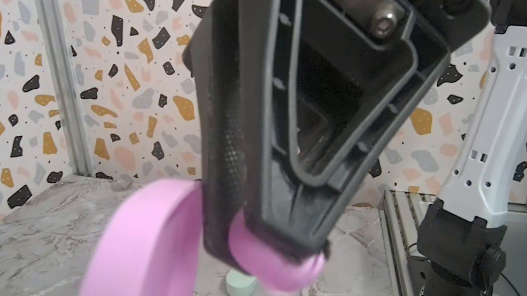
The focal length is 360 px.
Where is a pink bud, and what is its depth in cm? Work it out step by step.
Position in the image: (272, 263)
Endpoints: (229, 235), (313, 281)
Size in pixels = sqrt((313 - 229)^2 + (281 - 235)^2) = 96 px
Real size: about 2.0 cm
Depth = focal length * real size / size in pixels = 360 * 2.0 / 96 = 7.5 cm
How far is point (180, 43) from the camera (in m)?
0.746
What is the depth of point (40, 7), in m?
0.736
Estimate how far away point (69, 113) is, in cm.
83.3
